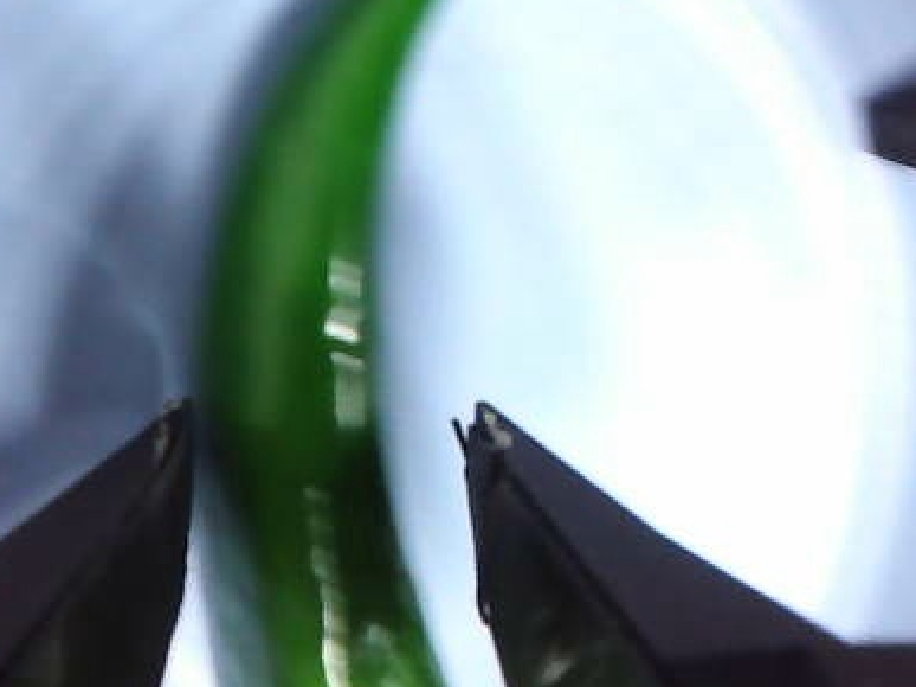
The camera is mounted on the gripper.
You point straight at the pepper @ (339,176) after moving 0 cm right and 3 cm up.
Looking down the gripper's axis, the fingertips are behind the pepper @ (339,176) by 2 cm.
